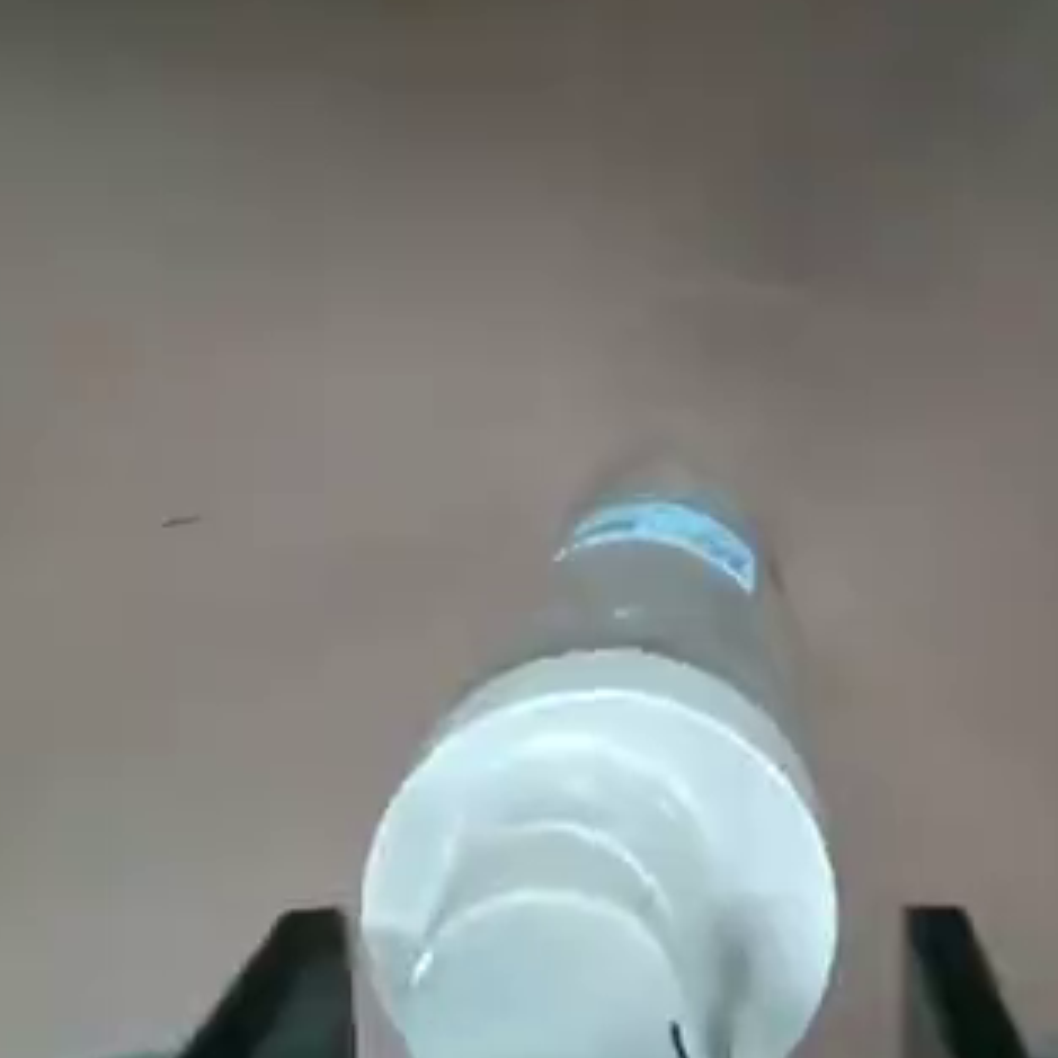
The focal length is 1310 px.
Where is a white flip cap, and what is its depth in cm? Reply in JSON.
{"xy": [596, 951], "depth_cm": 12.7}
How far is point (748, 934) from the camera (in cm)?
16.3
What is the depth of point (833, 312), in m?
0.372
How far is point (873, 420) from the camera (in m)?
0.376
